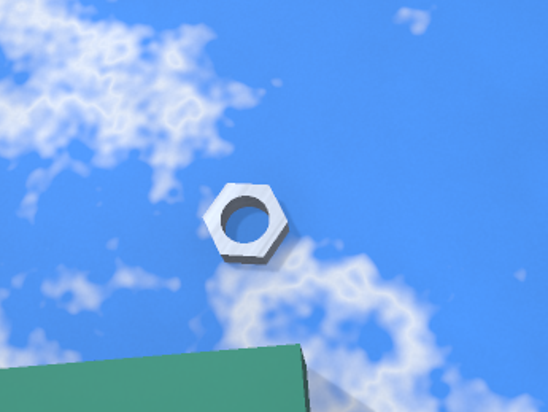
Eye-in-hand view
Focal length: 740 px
Could you work out the distance between the surface at [426, 384] and the nut located at [235, 202]? No need to be exact. 6 centimeters.
Say the depth of the nut located at [235, 202]. No need to be exact. 16 centimeters.
Tell me the distance from the viewpoint to the surface at [426, 384]. No need to be exact. 16 centimeters.
Tell me the distance from the viewpoint to the surface at [78, 298]. No need to be exact. 17 centimeters.
